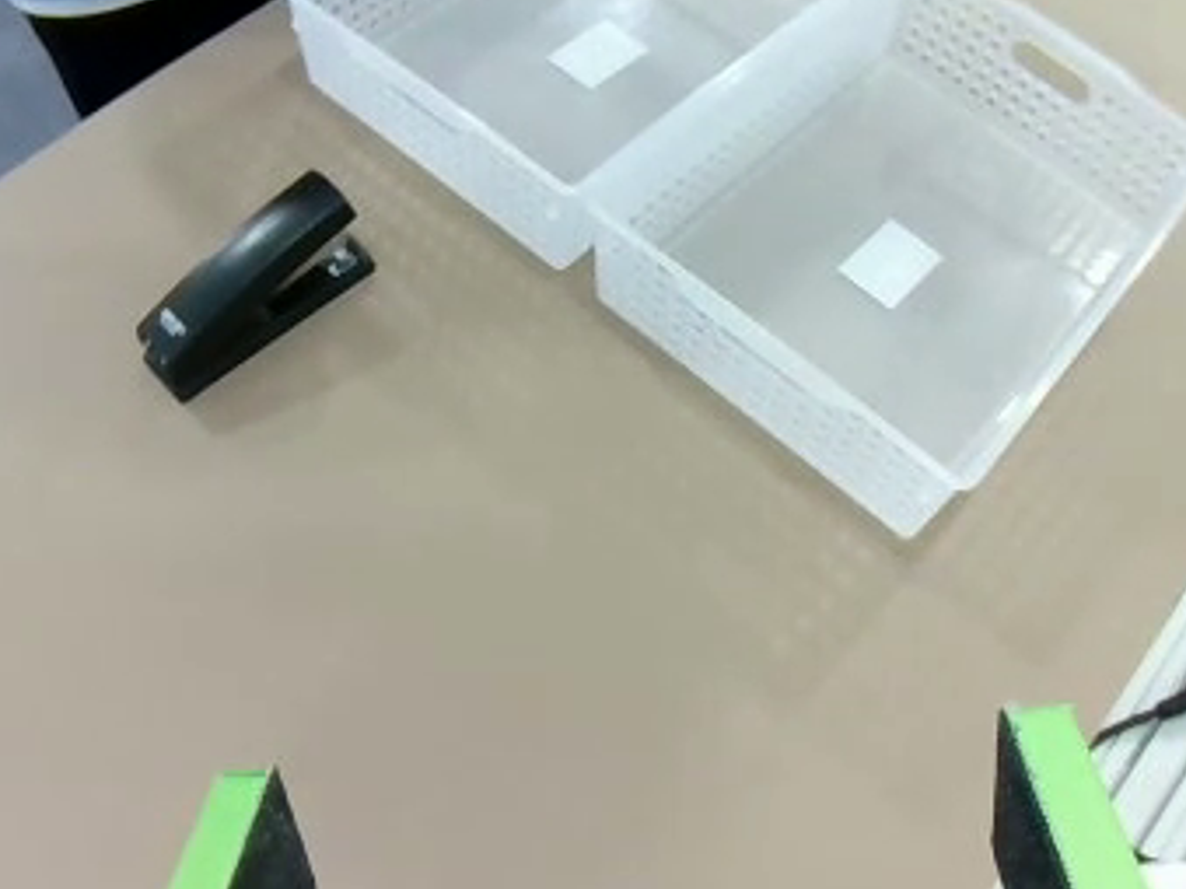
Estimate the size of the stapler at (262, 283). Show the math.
True span ≈ 11.7 cm
Opposite edges: (155, 372), (352, 210)
Span in the image = √((352 − 155)² + (372 − 210)²) = 255 px
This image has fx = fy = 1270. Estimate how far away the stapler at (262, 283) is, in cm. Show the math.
Distance = focal length × true span / span in the image = 1270 × 11.7 / 255 = 58.3 cm
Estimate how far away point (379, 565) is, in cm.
54.3
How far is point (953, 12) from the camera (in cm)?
67.8
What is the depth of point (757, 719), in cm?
51.8
